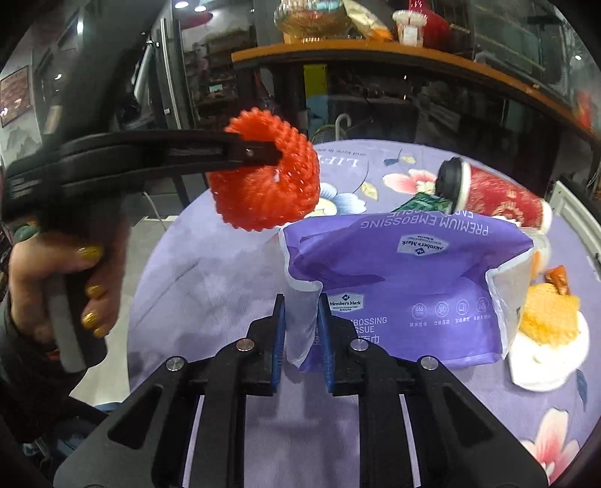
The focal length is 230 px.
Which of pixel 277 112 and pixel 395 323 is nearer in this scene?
pixel 395 323

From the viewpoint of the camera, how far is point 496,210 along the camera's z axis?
7.96 inches

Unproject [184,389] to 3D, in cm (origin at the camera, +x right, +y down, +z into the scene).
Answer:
(-3.5, 4.4, 5.3)

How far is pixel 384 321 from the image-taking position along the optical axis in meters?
0.115

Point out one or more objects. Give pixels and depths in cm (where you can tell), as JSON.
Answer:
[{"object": "white plate", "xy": [552, 360]}, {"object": "purple tissue bag", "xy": [406, 270], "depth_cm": 11.4}]

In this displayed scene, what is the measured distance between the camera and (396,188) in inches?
13.67

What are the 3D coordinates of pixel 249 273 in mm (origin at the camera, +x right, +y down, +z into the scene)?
(-52, 31, 232)

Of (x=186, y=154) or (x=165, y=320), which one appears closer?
(x=186, y=154)

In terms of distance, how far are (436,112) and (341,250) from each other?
7.451ft

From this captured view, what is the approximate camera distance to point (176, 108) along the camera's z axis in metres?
1.045

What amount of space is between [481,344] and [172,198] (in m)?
2.192

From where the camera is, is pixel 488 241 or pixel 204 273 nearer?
pixel 488 241

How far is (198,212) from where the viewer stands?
330 millimetres

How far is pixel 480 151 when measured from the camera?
109.9 centimetres

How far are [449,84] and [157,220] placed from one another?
2980 mm

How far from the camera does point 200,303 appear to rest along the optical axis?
0.205 m

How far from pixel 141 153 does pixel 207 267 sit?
0.194 m

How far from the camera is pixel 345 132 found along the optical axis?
2.619ft
